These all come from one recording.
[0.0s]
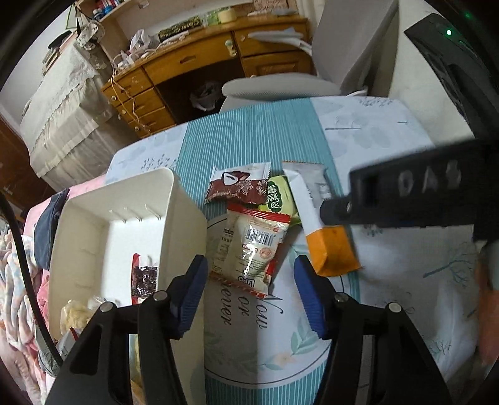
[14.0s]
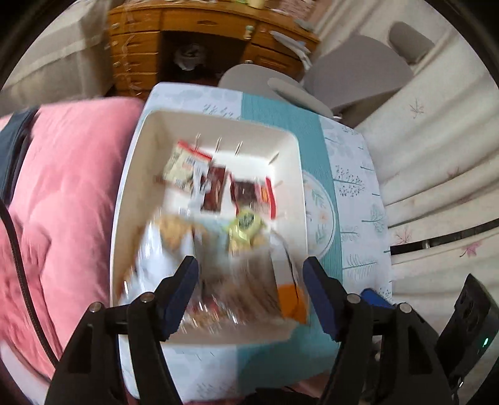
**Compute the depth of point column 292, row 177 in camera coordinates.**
The depth is 29.6 centimeters.

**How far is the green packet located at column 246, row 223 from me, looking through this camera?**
About 28.8 centimeters from the camera.

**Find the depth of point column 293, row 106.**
It's 45.7 centimeters away.

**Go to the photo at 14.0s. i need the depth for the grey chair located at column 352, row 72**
51.4 centimeters.

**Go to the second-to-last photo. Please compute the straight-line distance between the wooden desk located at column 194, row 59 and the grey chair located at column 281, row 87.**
Just about 71.9 centimeters.

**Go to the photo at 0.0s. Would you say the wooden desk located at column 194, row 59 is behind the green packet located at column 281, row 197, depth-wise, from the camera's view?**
Yes

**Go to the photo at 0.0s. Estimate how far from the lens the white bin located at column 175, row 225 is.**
Somewhere near 14.6 centimeters.

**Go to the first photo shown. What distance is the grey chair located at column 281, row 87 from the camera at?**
Estimated at 29.5 centimeters.

